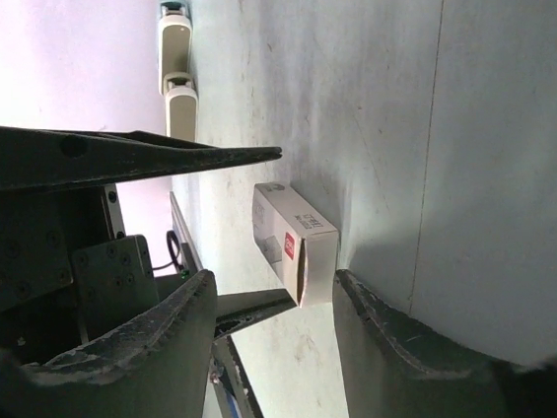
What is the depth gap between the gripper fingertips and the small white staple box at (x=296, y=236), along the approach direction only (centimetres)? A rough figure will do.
About 1 cm, forward only.
